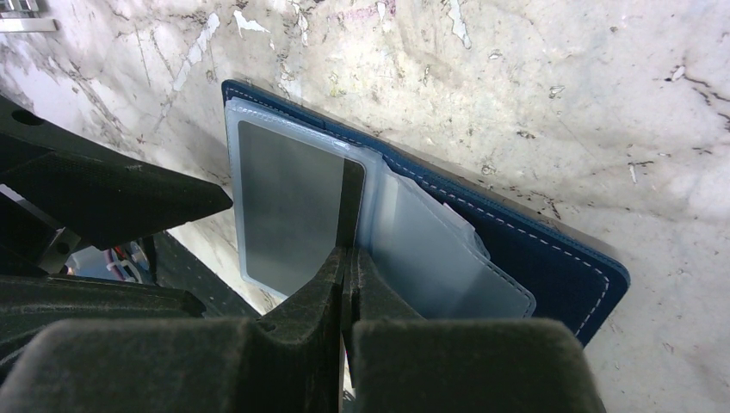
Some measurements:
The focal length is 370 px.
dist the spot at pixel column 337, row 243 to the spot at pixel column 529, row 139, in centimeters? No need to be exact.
8 cm.
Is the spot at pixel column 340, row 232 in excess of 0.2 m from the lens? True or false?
False.
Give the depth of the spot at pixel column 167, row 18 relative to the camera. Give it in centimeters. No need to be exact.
18 cm.
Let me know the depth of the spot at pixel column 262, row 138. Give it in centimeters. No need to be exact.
14 cm.
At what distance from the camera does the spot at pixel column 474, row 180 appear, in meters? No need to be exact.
0.11 m.
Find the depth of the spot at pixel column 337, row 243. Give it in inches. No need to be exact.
6 in.
